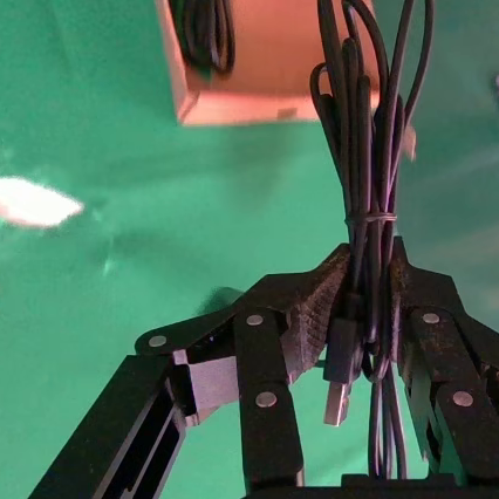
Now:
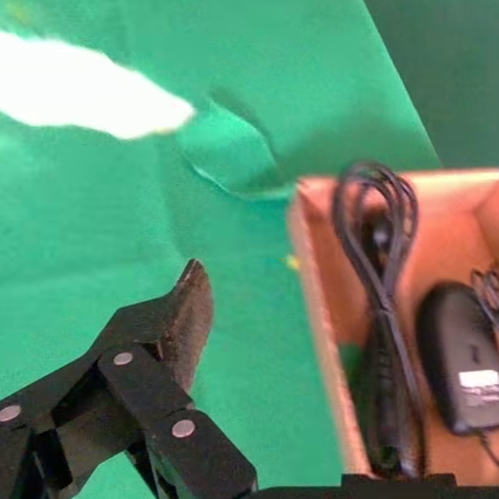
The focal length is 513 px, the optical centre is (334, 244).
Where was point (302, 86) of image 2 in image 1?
out of view
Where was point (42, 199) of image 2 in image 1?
out of view
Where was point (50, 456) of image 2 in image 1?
on the gripper
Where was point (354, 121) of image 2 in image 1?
out of view
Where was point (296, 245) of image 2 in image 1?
out of view
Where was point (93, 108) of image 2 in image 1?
out of view
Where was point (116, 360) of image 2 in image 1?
on the gripper
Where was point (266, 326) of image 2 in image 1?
out of view
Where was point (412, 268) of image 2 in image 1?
out of view
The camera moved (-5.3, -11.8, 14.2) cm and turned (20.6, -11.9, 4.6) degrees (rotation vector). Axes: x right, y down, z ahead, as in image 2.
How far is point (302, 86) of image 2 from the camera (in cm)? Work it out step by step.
In image 1: out of view, so can't triangulate
Estimated depth ≈ 47.7 cm
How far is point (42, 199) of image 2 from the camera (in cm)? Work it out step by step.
In image 1: out of view, so can't triangulate
Estimated depth ≈ 34.4 cm
